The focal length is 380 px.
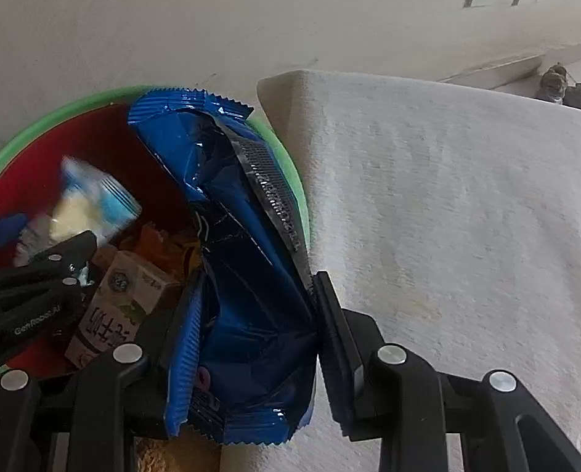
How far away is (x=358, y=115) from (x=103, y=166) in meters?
0.224

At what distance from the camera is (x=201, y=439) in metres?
0.215

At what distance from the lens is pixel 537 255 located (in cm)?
23.3

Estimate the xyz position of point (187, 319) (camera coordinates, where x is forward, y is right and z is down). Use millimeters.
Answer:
(92, -26, 22)

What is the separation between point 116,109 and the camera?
261mm

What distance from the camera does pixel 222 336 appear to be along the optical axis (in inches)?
4.28

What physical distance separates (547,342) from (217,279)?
23.0 cm

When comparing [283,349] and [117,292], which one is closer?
[283,349]

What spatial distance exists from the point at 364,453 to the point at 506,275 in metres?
0.146

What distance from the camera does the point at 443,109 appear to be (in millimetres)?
283

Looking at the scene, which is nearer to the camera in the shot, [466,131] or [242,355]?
[242,355]

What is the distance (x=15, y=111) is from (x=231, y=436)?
21.04 inches

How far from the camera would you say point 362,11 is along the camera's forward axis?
0.527 m

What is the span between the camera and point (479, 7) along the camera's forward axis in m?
0.612

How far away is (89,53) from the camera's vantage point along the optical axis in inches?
15.69

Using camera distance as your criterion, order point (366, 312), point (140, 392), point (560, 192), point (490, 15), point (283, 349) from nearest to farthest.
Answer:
point (140, 392)
point (283, 349)
point (366, 312)
point (560, 192)
point (490, 15)

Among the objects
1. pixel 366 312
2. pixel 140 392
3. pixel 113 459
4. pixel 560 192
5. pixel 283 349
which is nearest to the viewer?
pixel 113 459

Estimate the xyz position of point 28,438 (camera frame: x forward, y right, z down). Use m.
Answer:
(0.052, -0.048, 0.041)

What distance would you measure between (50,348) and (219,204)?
26.6 centimetres

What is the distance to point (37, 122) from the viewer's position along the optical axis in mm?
236

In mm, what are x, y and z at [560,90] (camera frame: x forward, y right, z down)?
(841, 812, -388)

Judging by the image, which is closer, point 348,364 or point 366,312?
point 348,364

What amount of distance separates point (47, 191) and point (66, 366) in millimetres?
154
